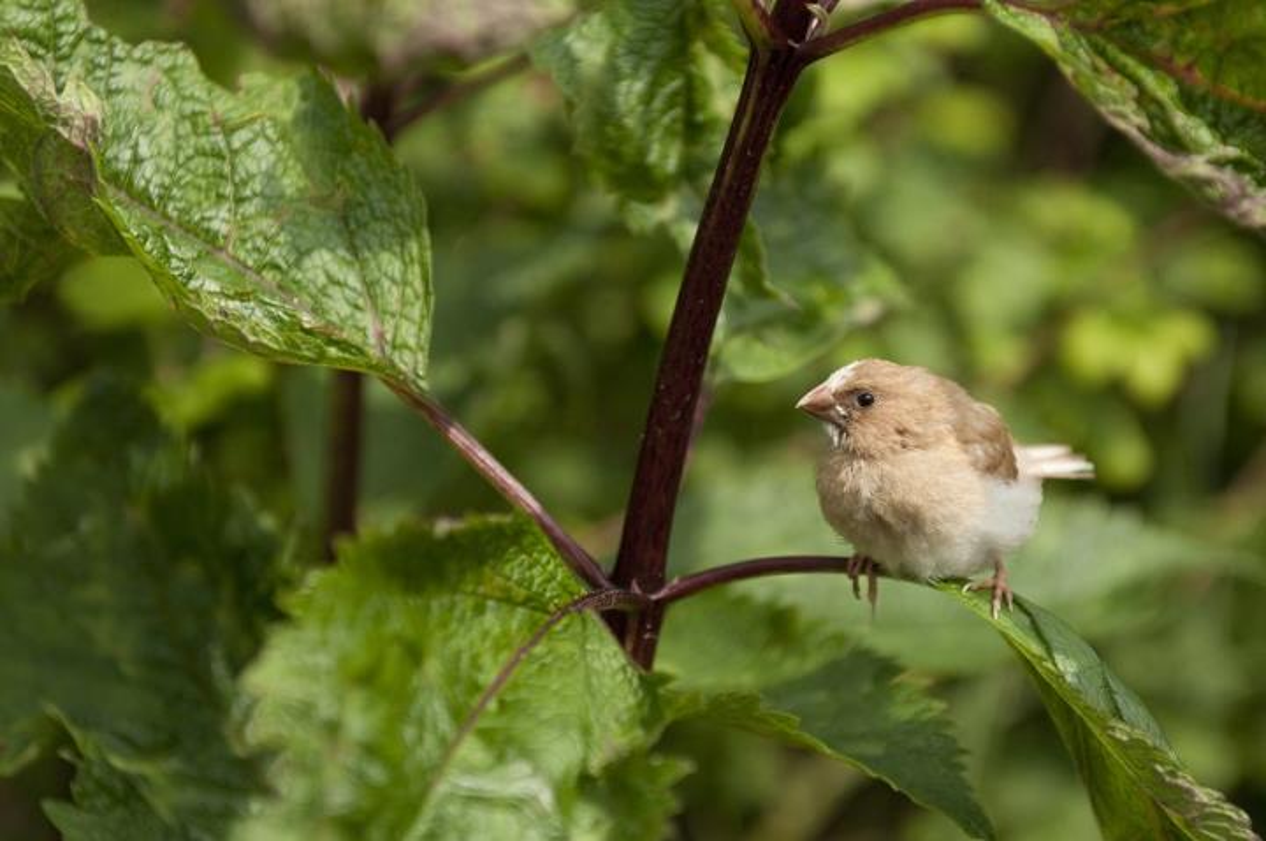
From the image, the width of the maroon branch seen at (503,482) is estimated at 0.2 inches.
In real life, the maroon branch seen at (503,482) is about 3.1 inches long.
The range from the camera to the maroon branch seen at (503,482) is 23.9 inches.
